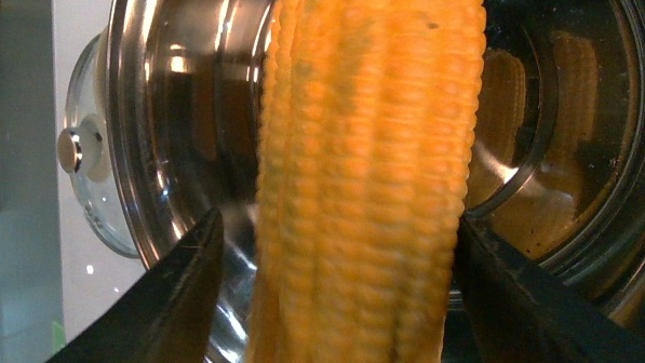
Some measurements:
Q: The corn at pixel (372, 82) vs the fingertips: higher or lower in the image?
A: higher
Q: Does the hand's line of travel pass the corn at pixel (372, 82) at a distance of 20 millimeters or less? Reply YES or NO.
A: NO
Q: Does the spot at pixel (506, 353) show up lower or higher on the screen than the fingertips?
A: lower
